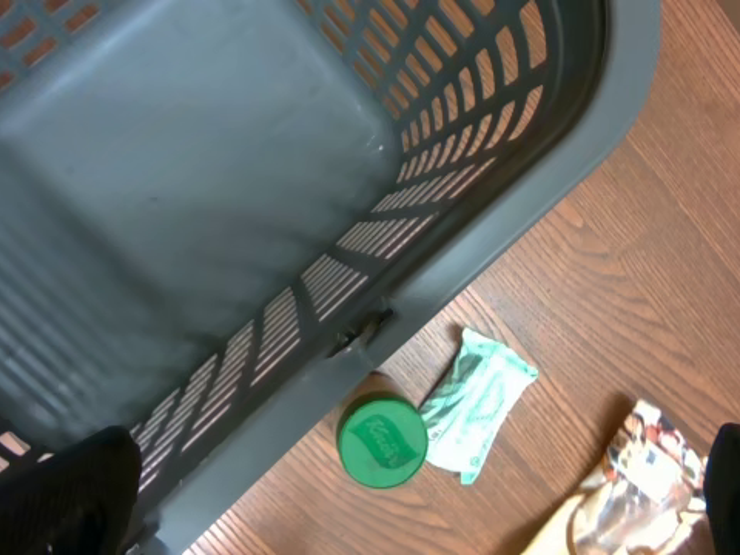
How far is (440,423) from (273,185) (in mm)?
245

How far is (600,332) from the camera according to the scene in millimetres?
466

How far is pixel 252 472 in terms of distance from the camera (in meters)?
0.163

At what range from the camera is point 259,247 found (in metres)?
0.422

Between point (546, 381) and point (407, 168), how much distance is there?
242 millimetres

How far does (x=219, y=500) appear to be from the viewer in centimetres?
16.2

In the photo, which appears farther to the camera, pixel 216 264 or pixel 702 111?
pixel 702 111

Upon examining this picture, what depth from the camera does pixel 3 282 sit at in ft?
1.323

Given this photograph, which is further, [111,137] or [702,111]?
[702,111]

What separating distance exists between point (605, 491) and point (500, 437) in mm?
122

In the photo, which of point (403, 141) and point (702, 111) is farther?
point (702, 111)

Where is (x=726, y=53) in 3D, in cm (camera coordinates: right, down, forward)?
(35.8, -22.6, 47.3)

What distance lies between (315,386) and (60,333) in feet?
1.094

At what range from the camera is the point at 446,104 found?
305 mm

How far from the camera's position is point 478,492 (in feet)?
1.498

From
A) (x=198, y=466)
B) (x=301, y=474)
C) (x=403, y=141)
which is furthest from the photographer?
(x=301, y=474)

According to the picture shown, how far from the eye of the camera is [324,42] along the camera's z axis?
40.9 cm

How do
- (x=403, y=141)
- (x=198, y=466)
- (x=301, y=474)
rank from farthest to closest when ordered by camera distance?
(x=301, y=474) > (x=403, y=141) > (x=198, y=466)

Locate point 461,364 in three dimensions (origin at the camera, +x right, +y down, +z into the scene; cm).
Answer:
(8.1, 7.7, 43.7)

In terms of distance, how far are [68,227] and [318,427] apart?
257 millimetres

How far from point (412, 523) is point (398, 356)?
15.4 centimetres

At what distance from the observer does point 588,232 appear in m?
0.462

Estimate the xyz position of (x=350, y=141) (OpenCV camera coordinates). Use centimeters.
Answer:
(-1.6, -11.5, 42.6)
